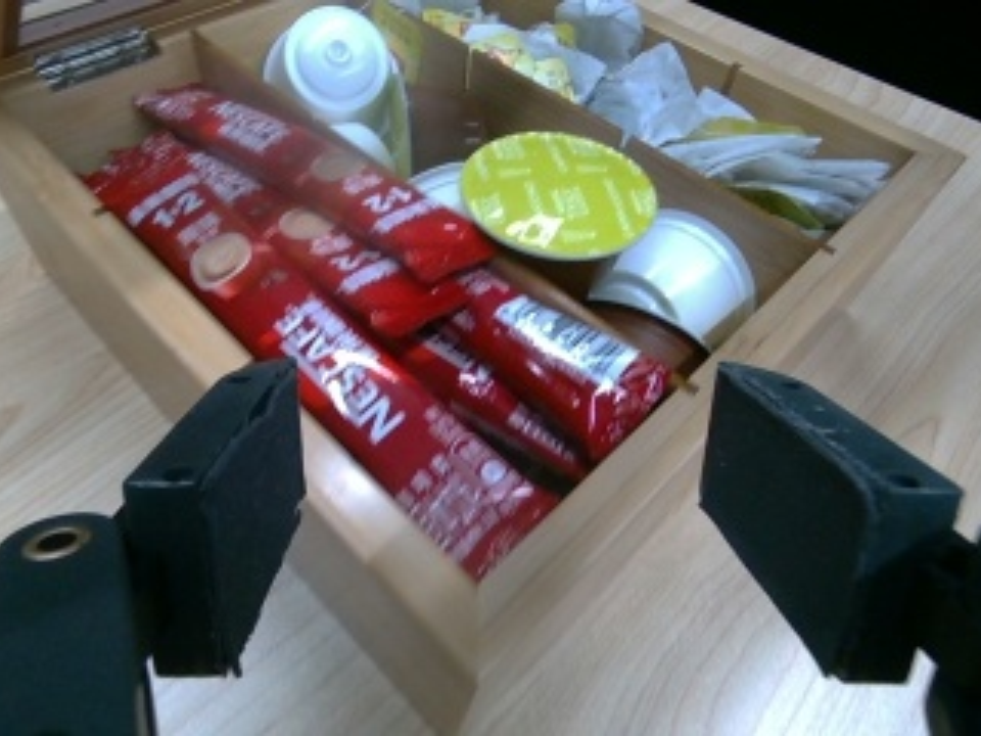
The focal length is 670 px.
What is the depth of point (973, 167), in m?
0.342
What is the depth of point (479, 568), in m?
0.130
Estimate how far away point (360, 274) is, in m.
0.160
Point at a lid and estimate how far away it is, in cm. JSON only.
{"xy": [559, 194], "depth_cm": 17.3}
